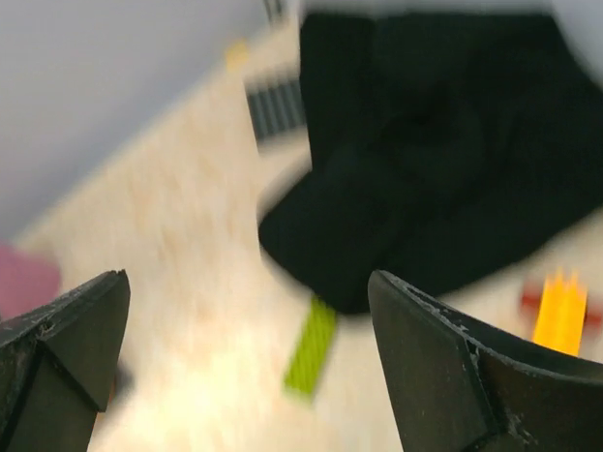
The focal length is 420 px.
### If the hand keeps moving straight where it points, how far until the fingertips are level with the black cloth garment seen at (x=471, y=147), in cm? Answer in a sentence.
Along the tool axis, the black cloth garment seen at (x=471, y=147) sits beyond the tool tip by 27.4 cm.

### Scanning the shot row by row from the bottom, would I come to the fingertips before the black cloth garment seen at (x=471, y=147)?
Yes.

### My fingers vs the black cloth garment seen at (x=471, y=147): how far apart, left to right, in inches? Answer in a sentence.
For the fingers to line up with the black cloth garment seen at (x=471, y=147), the hand should shift 9.4 in to the right.

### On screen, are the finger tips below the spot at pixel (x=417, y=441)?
No.

